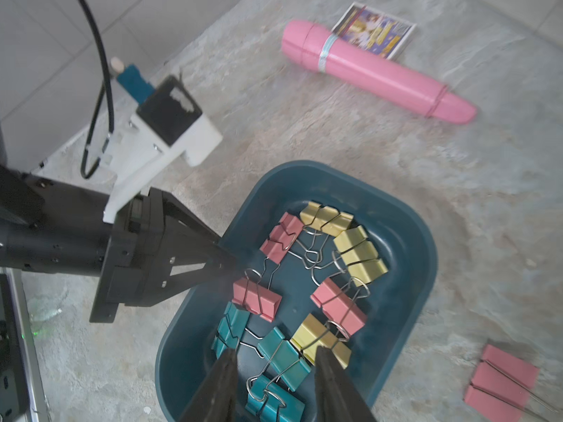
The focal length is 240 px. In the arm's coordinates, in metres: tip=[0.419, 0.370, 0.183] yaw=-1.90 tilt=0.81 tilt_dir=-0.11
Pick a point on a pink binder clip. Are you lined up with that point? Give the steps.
Pink binder clip: at (287, 230)
Spot straight below the gripper: (310, 329)
Offset right in the picture ≈ -0.021 m
Offset up in the picture ≈ 0.090 m
Picture right, in the arm's axes = (cos(yaw), sin(yaw)) = (cos(-1.90), sin(-1.90)) = (-0.323, -0.946)
Picture up, in the arm's axes = (-sin(yaw), cos(yaw)) = (0.946, -0.323)
Move = offset right × picture right + offset up × picture up = -0.021 × (-0.323, -0.946) + 0.090 × (0.946, -0.323) = (0.092, -0.009) m
New position = tip + move = (0.419, 0.370) + (0.092, -0.009) = (0.511, 0.361) m
Length of the move = √(0.092² + (-0.009)²) = 0.092 m
Lined up (within 0.02 m)? 0.092 ≥ 0.02, so no
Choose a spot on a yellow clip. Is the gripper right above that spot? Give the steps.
Yellow clip: at (367, 270)
Spot straight below the gripper: (310, 329)
Offset right in the picture ≈ 0.055 m
Offset up in the picture ≈ 0.049 m
Picture right, in the arm's axes = (cos(yaw), sin(yaw)) = (cos(-1.90), sin(-1.90)) = (-0.323, -0.946)
Picture up, in the arm's axes = (-sin(yaw), cos(yaw)) = (0.946, -0.323)
Move = offset right × picture right + offset up × picture up = 0.055 × (-0.323, -0.946) + 0.049 × (0.946, -0.323) = (0.029, -0.068) m
New position = tip + move = (0.419, 0.370) + (0.029, -0.068) = (0.448, 0.302) m
Length of the move = √(0.029² + (-0.068)²) = 0.074 m
Lined up (within 0.02 m)? 0.074 ≥ 0.02, so no
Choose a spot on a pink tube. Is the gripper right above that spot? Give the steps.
Pink tube: at (402, 85)
Spot straight below the gripper: (310, 329)
Offset right in the picture ≈ 0.109 m
Offset up in the picture ≈ 0.232 m
Picture right, in the arm's axes = (cos(yaw), sin(yaw)) = (cos(-1.90), sin(-1.90)) = (-0.323, -0.946)
Picture up, in the arm's axes = (-sin(yaw), cos(yaw)) = (0.946, -0.323)
Move = offset right × picture right + offset up × picture up = 0.109 × (-0.323, -0.946) + 0.232 × (0.946, -0.323) = (0.184, -0.178) m
New position = tip + move = (0.419, 0.370) + (0.184, -0.178) = (0.603, 0.192) m
Length of the move = √(0.184² + (-0.178)²) = 0.256 m
Lined up (within 0.02 m)? 0.256 ≥ 0.02, so no
